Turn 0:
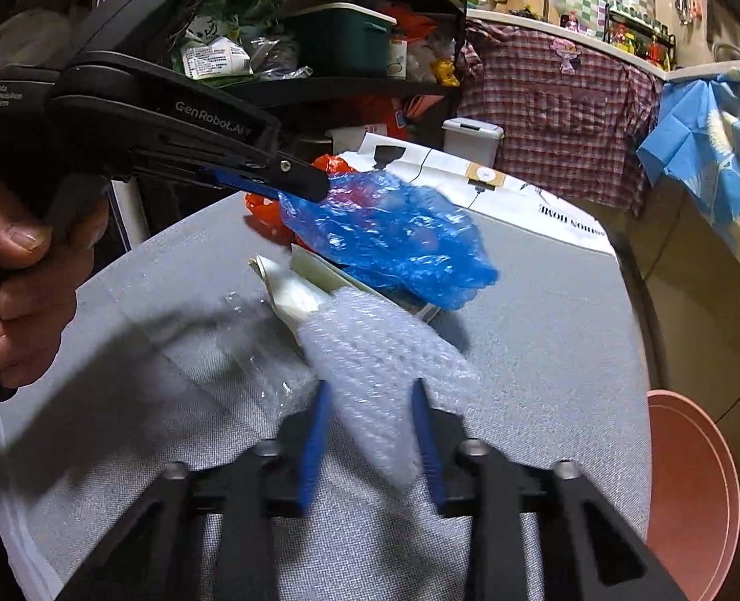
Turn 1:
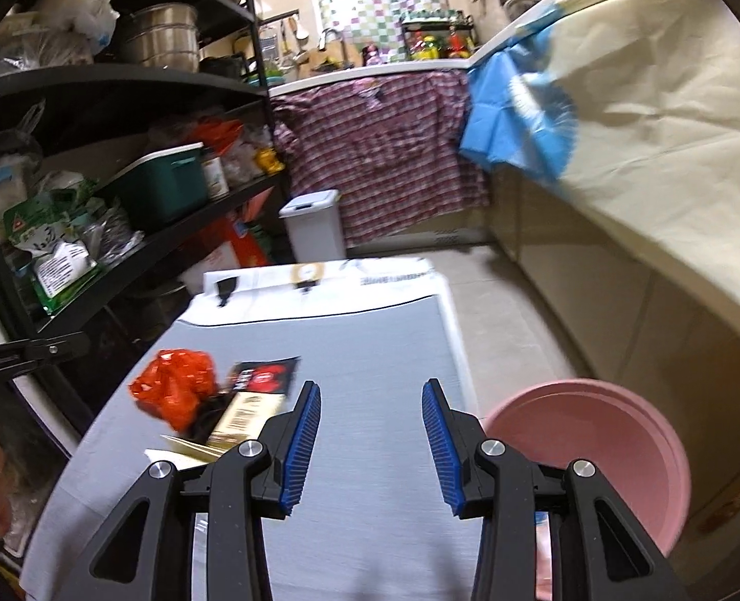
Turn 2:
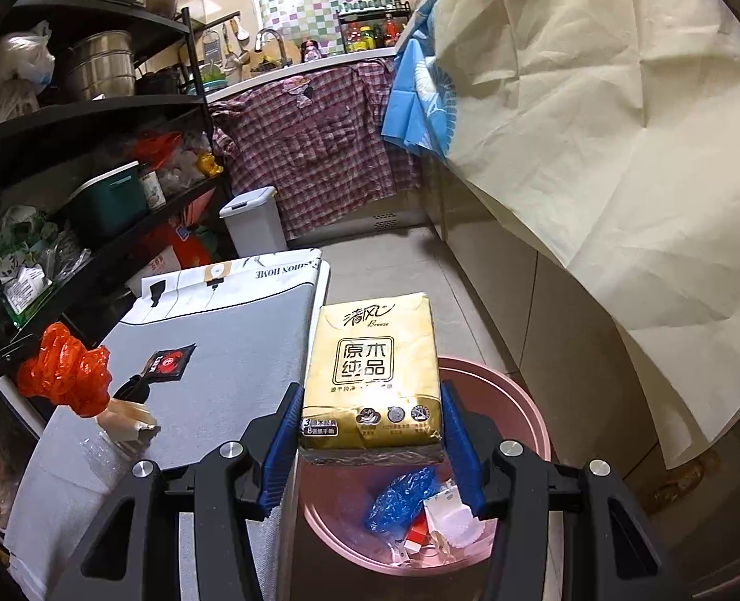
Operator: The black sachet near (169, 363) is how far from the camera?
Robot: 0.370 meters
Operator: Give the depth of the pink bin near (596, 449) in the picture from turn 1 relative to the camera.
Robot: 0.291 meters
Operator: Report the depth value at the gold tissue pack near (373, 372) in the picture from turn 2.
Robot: 0.115 meters
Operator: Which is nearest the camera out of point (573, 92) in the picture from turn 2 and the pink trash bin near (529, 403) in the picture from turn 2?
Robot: point (573, 92) in the picture from turn 2
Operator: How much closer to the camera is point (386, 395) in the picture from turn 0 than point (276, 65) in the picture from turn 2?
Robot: 1.126 meters
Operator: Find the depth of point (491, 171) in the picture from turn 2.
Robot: 0.348 meters
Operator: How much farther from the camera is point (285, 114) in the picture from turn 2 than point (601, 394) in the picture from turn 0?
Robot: 0.910 meters
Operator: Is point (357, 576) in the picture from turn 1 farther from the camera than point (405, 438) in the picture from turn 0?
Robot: yes
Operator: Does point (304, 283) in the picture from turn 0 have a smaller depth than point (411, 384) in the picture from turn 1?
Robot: yes
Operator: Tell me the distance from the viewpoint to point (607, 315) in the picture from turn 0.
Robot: 0.217 meters
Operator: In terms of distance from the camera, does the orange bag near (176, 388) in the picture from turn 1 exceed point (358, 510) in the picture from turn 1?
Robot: yes
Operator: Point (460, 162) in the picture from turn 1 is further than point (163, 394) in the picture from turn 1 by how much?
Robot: 0.841 meters
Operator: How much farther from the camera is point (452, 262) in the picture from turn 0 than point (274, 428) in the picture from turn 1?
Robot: 0.086 meters
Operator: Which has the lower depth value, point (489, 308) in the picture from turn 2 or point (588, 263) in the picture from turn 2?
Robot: point (588, 263) in the picture from turn 2
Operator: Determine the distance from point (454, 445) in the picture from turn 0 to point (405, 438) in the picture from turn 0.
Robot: 0.033 meters
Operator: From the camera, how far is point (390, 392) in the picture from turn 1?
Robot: 0.290 meters
